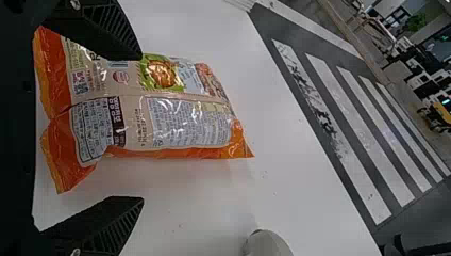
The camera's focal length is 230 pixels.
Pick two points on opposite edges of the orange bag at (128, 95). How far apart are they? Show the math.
Real size ≈ 19.6 cm
Edges: (46, 111), (216, 79)
Size in pixels = sqrt((216 - 46)^2 + (111 - 79)^2) = 173 px
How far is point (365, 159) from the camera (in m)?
2.513
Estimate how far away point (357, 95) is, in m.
3.691
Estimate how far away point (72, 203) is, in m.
0.205
